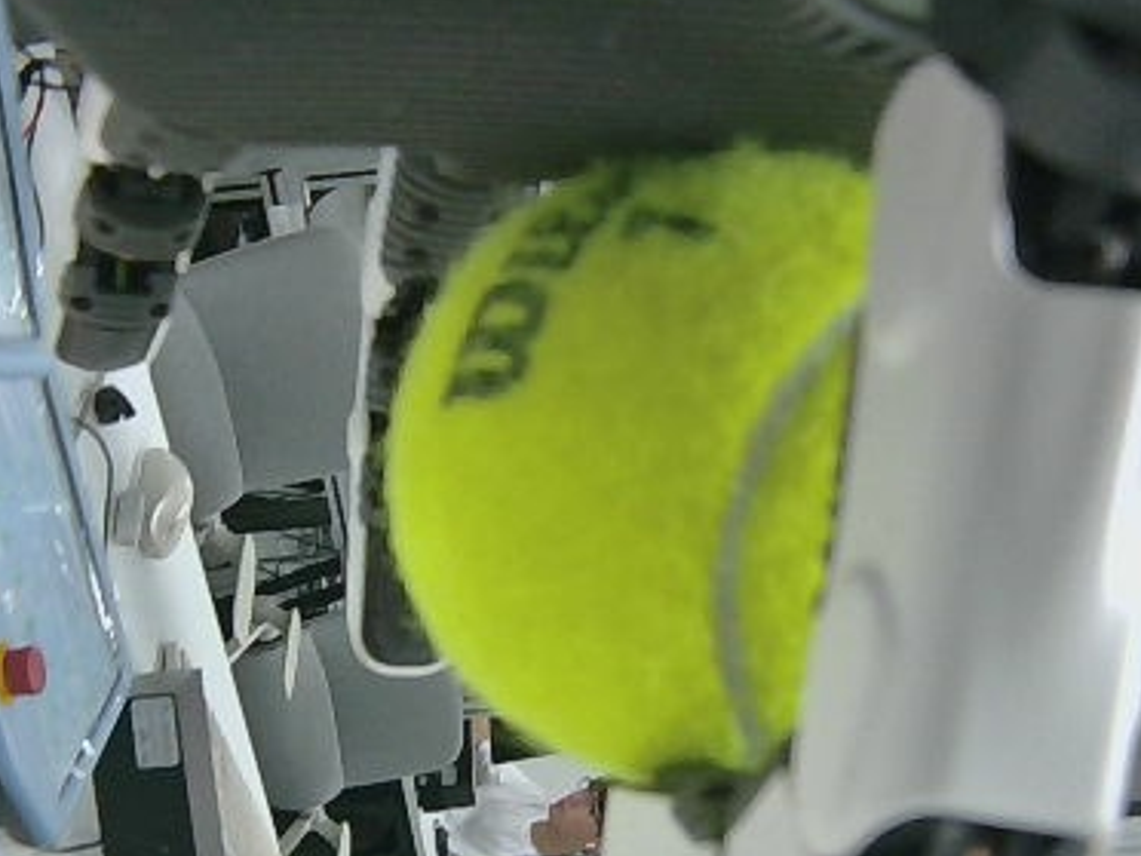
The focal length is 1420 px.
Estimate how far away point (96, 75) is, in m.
0.097
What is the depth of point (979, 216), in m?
0.075
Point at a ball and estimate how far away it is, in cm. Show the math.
Position in the image: (618, 415)
Opposite edges: (575, 753), (651, 163)
Apparent size = sqrt((651 - 575)**2 + (753 - 163)**2) = 595 px
Actual size ~ 4.8 cm
Depth = focal length * actual size / apparent size = 1420 * 4.8 / 595 = 11.5 cm
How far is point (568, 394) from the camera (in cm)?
10.8
